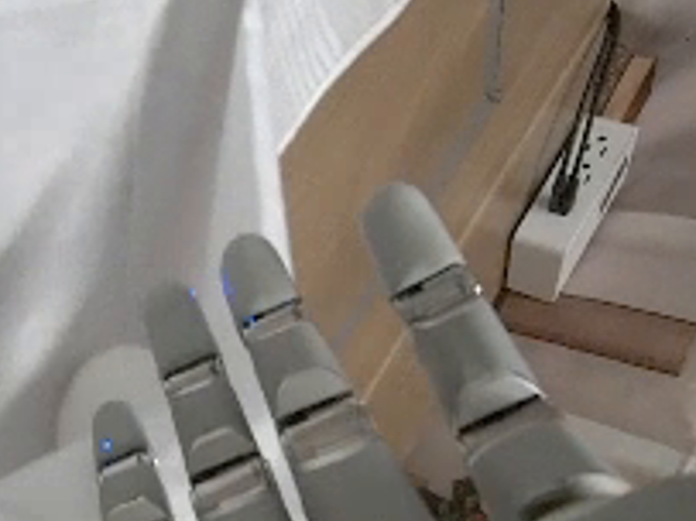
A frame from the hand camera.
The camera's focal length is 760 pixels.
Is the point at (x=457, y=224) more remote from the camera than the cloth at (x=25, y=53)?
=> yes
How far does the point at (x=577, y=306) sit from the cloth at (x=25, y=53) in millimetres?
=> 635 millimeters
Guess how far the point at (x=577, y=306) is from the lens. (in millimetres)
=> 765 millimeters
What's the range from the camera to the point at (x=536, y=39) in millimetres?
=> 602 millimeters
depth from camera for the point at (x=36, y=330)
(in millimetres)
=> 229 millimeters
Which one is more in the foreground, the point at (x=310, y=149) or the point at (x=372, y=159)?
=> the point at (x=310, y=149)
Depth estimate for the point at (x=601, y=327), please. (in millimetres)
=> 748 millimeters
